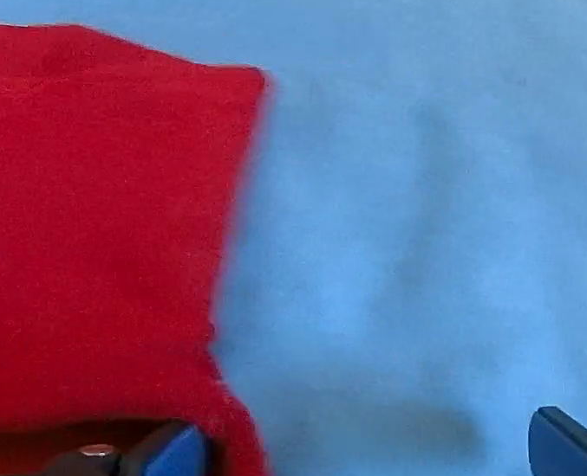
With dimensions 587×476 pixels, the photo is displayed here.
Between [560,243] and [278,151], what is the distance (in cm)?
10.6

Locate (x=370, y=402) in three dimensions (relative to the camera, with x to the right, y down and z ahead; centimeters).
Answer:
(2.0, 4.3, 16.6)

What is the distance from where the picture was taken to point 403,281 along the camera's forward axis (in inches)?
7.73

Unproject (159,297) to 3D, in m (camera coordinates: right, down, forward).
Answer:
(-0.034, 0.014, 0.159)

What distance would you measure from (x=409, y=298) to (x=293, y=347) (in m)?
0.040

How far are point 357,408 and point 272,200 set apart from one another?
8.0cm

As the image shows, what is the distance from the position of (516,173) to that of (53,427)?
0.186 meters

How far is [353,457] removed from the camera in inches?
6.03

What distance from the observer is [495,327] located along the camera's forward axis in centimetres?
18.5

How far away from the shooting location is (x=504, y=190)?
0.229 m

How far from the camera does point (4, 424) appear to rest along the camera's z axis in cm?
13.2

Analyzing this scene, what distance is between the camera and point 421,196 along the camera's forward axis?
0.737 ft

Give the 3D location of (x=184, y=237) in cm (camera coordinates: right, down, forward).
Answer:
(-2.9, 0.0, 17.2)

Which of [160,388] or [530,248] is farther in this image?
[530,248]

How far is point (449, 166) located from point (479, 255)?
4.6 cm

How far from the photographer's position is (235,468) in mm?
133

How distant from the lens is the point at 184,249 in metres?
0.170

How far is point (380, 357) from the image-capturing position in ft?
0.577

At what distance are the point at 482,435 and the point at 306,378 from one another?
0.049 metres
